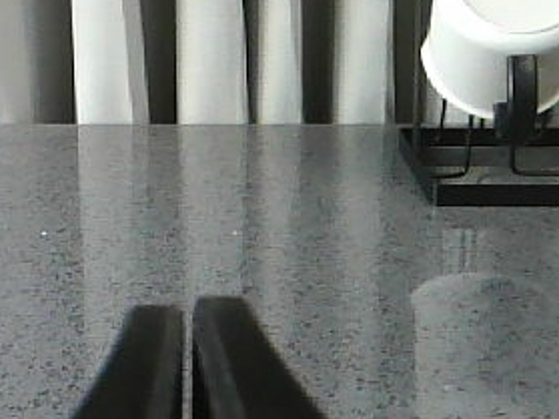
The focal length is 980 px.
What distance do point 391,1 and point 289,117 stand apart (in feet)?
0.404

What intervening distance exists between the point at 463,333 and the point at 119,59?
41.6 cm

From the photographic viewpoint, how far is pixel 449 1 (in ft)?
1.817

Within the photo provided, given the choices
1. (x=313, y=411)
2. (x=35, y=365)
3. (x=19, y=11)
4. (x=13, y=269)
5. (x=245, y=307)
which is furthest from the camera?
(x=19, y=11)

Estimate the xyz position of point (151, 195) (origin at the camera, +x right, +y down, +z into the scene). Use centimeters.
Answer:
(-8.2, -0.9, 62.4)

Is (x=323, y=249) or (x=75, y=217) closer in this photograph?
(x=323, y=249)

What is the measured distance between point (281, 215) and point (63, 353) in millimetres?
200

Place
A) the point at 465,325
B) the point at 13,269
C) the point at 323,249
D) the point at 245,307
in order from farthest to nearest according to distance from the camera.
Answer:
1. the point at 323,249
2. the point at 13,269
3. the point at 465,325
4. the point at 245,307

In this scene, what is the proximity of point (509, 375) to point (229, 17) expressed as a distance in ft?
1.401

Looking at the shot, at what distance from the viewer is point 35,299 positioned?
480 millimetres

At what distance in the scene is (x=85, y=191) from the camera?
2.065 ft

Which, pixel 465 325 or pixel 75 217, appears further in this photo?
pixel 75 217

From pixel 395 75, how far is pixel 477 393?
423 millimetres

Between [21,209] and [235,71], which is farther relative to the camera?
[235,71]

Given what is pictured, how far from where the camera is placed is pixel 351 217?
1.954ft

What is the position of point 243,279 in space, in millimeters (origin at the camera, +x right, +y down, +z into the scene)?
(-19, 36, 507)

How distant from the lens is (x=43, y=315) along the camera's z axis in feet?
1.521

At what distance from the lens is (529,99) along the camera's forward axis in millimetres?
555

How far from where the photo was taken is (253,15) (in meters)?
0.773

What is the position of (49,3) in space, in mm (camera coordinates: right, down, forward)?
(-187, -167, 777)

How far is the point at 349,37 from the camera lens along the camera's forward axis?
774mm

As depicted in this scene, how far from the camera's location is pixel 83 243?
54.7cm

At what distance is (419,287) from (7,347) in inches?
8.00
